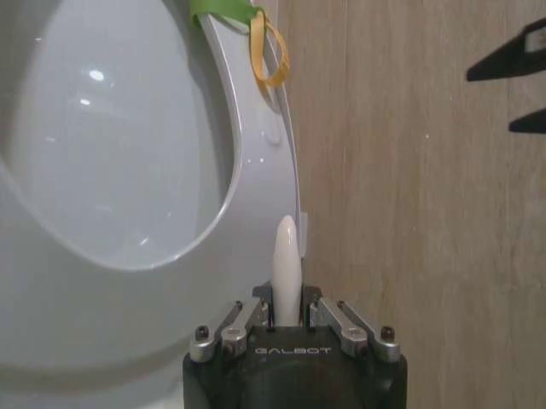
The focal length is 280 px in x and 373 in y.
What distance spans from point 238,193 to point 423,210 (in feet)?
1.317

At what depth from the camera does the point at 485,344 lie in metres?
0.441

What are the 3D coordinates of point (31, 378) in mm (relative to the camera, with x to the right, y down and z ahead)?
(-175, 94, 203)

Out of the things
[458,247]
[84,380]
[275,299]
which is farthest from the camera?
[458,247]

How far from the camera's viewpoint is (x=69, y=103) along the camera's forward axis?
26.4cm

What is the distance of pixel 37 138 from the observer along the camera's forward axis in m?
0.241

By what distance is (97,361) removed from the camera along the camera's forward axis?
225mm

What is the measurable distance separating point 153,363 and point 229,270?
0.300 feet

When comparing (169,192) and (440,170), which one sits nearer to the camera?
(169,192)

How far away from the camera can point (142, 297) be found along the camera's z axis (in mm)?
226

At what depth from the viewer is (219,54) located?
0.335 metres

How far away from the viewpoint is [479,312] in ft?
1.479

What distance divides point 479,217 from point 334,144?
32.5 centimetres

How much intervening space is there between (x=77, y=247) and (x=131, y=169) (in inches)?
4.27

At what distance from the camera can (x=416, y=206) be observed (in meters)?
0.533

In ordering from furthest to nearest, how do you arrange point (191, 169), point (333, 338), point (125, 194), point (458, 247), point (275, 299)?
point (458, 247)
point (191, 169)
point (125, 194)
point (275, 299)
point (333, 338)

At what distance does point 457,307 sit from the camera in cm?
47.3

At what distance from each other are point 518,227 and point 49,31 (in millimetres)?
634

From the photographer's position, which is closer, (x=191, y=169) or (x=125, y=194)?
(x=125, y=194)

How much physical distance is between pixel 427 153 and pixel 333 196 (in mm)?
216

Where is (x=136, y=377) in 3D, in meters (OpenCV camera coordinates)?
(-0.121, 0.115, 0.249)

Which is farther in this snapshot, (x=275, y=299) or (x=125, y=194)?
(x=125, y=194)

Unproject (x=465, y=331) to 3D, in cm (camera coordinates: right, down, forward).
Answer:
(32.8, 15.8, 46.1)
